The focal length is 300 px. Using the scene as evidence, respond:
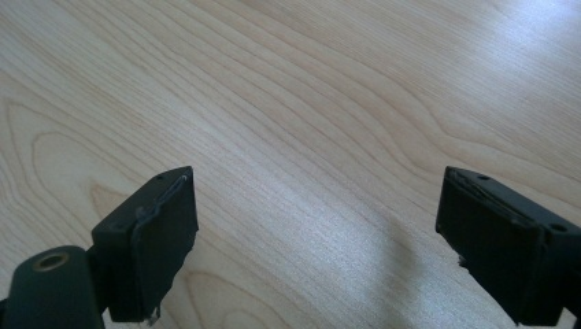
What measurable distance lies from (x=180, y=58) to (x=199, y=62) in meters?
0.01

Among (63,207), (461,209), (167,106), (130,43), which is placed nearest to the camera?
(461,209)

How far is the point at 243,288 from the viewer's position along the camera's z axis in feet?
0.35

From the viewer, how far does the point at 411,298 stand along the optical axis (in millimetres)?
106

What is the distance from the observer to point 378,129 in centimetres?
14.0

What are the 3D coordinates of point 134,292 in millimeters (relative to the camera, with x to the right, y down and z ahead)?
(-33, 27, 63)

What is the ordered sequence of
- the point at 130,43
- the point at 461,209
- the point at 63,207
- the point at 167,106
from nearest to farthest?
1. the point at 461,209
2. the point at 63,207
3. the point at 167,106
4. the point at 130,43

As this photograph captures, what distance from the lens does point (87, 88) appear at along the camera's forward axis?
0.491 ft

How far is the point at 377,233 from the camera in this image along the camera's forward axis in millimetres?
117

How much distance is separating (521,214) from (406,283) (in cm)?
5.4

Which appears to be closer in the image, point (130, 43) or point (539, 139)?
point (539, 139)

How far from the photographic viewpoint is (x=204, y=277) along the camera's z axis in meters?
0.11

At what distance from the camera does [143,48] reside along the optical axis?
0.16 m

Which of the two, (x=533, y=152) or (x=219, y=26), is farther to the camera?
(x=219, y=26)

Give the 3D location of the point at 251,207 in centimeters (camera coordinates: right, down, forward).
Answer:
(-1.5, 1.7, 12.1)

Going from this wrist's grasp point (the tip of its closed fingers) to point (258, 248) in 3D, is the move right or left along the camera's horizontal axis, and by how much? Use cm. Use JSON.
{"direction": "left", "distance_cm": 2.1}

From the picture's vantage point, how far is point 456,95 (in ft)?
0.49

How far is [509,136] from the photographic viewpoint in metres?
0.14

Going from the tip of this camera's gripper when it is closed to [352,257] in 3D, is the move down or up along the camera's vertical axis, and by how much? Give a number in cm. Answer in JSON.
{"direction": "down", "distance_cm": 2.7}

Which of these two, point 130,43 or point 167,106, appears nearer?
point 167,106

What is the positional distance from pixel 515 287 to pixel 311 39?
147 millimetres

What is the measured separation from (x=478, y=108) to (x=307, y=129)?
0.09 metres

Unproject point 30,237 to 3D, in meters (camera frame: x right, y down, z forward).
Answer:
(-0.100, 0.028, 0.114)

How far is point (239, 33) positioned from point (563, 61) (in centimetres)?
18.1

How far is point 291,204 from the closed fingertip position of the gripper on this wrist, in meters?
0.01

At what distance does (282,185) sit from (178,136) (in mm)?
54

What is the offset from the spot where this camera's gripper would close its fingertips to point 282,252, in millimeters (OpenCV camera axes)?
(-11, 25, 1)
